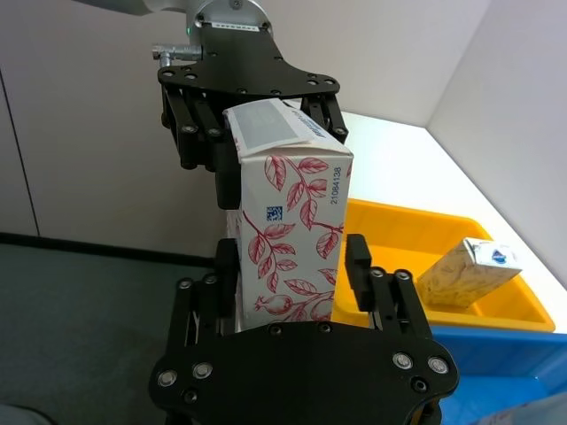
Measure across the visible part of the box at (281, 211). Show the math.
True size ≈ 3.8 cm
Edges: (238, 215), (345, 207)
Size in the image = √((345 − 238)² + (215 − 207)²) = 107 px
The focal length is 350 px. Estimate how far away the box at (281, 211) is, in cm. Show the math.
Distance from the camera = focal length × true size ÷ size in the image = 350 × 3.8 ÷ 107 = 12.4 cm
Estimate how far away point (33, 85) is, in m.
0.814
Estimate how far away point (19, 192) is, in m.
1.011
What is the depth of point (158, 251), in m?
1.185
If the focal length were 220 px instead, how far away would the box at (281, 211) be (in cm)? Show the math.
Distance from the camera = focal length × true size ÷ size in the image = 220 × 3.8 ÷ 107 = 7.8 cm
